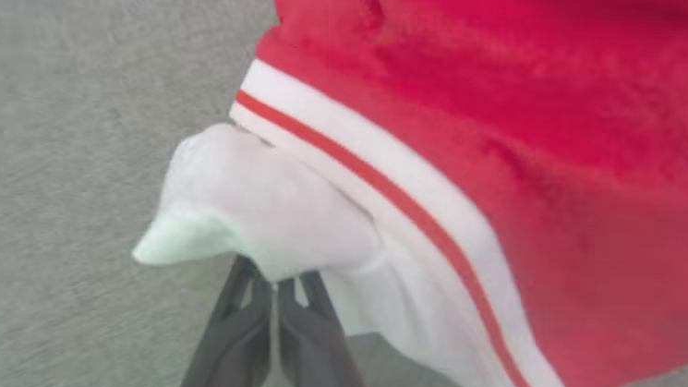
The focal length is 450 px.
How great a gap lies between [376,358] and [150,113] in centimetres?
11.8

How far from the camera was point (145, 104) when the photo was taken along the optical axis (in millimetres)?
164

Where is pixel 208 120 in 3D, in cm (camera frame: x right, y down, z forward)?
(-5.0, -2.7, 16.3)

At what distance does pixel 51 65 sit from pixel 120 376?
121 mm

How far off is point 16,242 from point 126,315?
49 mm

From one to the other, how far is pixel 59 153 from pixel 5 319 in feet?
0.20

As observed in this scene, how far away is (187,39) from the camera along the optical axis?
173 millimetres

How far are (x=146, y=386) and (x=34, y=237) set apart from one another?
0.07 m

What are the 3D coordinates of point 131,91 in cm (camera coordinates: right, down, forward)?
(-8.0, -3.8, 16.6)

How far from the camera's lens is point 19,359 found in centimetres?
13.7

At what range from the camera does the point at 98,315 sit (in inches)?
5.62

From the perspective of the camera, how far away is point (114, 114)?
6.40 inches

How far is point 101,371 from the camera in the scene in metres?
0.14

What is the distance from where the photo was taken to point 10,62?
0.17 meters

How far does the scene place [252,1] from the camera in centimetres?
17.9

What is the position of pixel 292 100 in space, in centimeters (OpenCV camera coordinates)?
(-1.3, -2.4, 11.8)

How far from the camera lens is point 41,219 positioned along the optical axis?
15.0 cm
